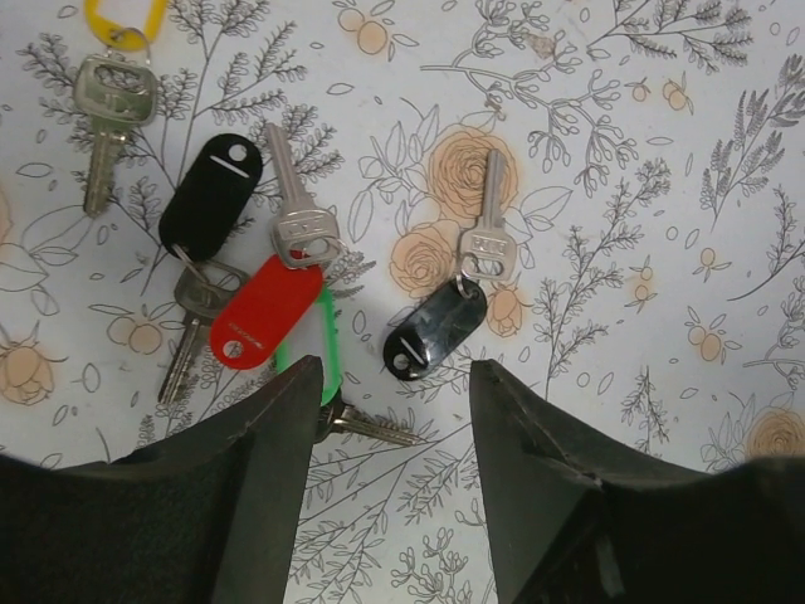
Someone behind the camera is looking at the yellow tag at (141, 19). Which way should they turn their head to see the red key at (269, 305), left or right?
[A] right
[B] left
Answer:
A
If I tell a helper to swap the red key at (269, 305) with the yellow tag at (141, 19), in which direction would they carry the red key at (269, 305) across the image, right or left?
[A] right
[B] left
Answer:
B
